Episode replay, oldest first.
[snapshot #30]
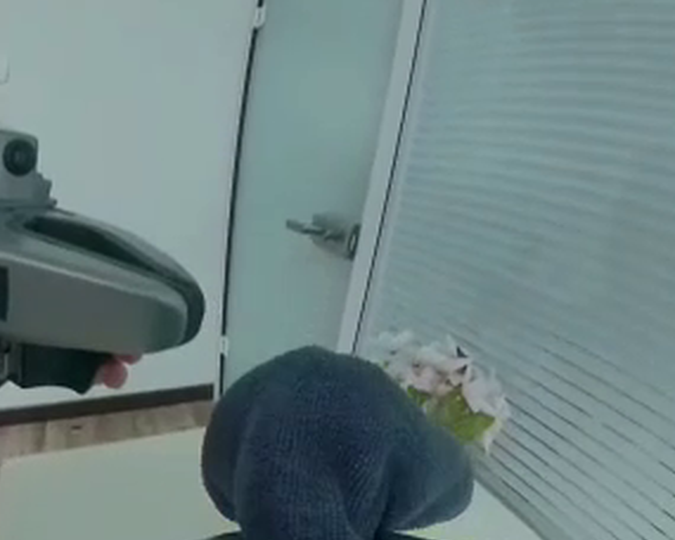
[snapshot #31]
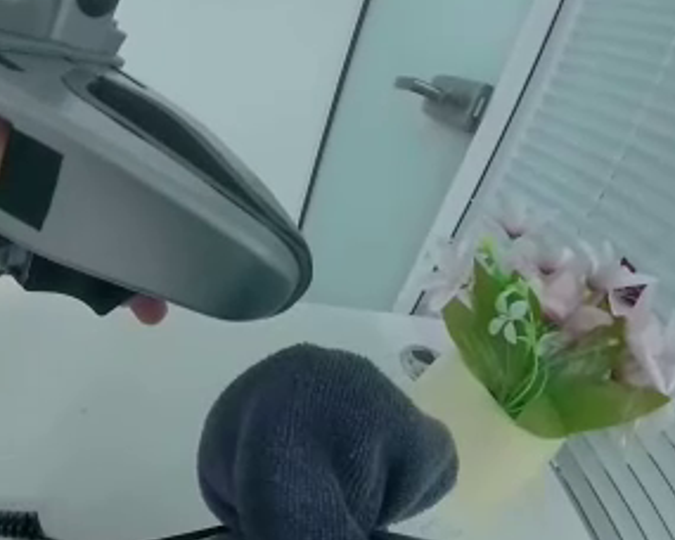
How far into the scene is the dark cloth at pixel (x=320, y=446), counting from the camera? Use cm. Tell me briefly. Around 8.2 centimetres.
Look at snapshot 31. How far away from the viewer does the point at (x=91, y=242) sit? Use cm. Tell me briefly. It's roughly 7.0 centimetres from the lens.
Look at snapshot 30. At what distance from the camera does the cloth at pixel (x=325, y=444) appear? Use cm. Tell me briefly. I'd estimate 8.2 centimetres.
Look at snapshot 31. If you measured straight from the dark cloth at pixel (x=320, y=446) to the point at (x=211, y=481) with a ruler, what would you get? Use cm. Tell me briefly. I get 3.7 centimetres.
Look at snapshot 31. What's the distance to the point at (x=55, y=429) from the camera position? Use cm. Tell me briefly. 17.8 centimetres, roughly.
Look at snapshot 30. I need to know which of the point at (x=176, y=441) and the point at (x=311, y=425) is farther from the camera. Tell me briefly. It would be the point at (x=176, y=441).
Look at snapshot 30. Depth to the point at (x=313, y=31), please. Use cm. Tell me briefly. I'd say 93.7 centimetres.
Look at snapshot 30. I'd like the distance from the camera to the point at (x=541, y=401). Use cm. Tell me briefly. Around 41.5 centimetres.
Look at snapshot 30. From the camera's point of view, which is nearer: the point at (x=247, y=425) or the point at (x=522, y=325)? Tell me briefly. I'd say the point at (x=247, y=425).
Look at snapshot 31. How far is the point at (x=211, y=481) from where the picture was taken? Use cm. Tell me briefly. It's 8.8 centimetres away.
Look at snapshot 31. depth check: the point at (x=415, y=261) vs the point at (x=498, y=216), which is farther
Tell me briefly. The point at (x=415, y=261).
